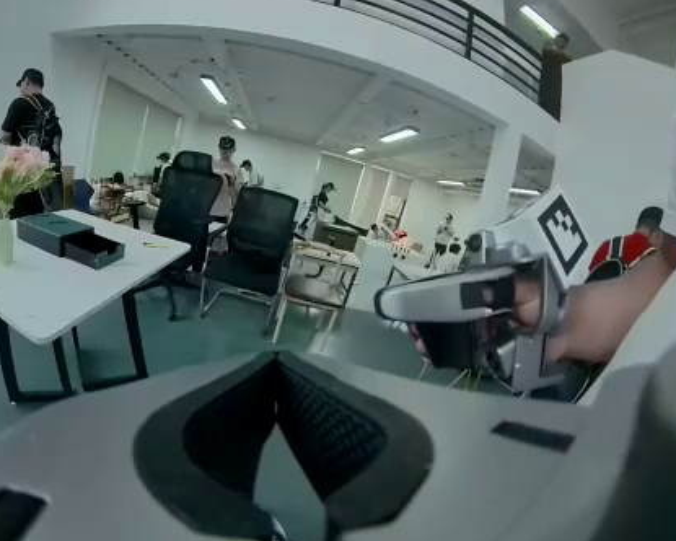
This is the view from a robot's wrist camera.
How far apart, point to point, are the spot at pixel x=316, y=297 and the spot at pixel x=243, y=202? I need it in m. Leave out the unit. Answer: 0.91
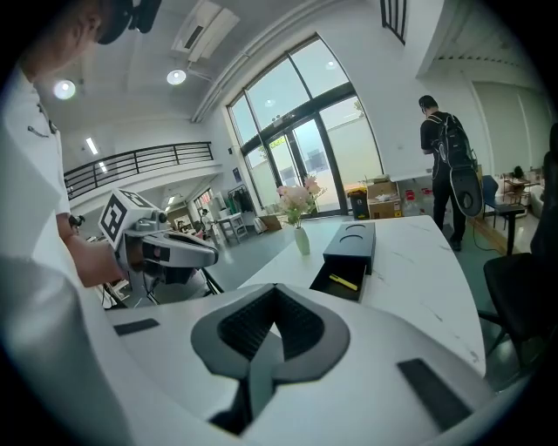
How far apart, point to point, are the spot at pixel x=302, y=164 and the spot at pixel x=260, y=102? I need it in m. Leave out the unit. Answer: 2.24
